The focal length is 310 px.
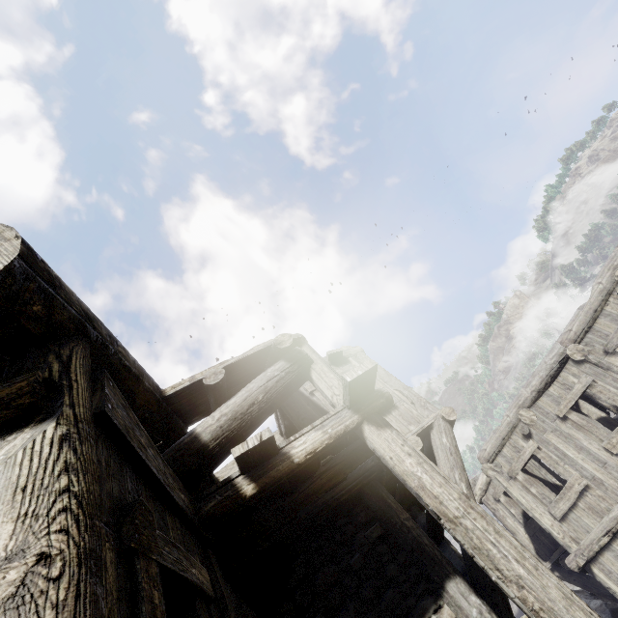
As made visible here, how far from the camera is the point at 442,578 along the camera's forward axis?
434 cm

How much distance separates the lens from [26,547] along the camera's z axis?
1.02 meters

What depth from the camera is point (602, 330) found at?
7.90m

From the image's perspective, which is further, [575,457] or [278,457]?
[575,457]

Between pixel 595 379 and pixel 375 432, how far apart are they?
25.2ft

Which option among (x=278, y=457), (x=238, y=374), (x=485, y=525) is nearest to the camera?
(x=485, y=525)

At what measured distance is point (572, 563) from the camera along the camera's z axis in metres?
7.86

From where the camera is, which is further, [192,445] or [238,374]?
[238,374]

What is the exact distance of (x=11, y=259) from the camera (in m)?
1.53

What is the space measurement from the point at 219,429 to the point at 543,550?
12695mm

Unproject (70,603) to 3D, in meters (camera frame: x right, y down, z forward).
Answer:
(-0.75, 0.92, 0.96)

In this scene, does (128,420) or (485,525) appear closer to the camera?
(128,420)

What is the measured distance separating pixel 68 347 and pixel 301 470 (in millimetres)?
3452

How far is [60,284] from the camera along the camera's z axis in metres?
1.94

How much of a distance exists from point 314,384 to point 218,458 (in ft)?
5.56

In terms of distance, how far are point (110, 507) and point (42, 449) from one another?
1.64 ft

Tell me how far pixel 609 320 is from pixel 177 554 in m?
10.3

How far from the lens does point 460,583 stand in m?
4.29

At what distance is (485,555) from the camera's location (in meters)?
2.88

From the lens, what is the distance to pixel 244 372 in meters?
5.50

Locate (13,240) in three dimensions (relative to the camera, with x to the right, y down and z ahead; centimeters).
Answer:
(-153, -35, 159)

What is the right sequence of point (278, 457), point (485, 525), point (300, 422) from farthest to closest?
point (300, 422) > point (278, 457) > point (485, 525)

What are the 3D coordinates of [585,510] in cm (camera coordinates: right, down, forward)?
(706, 514, 789)
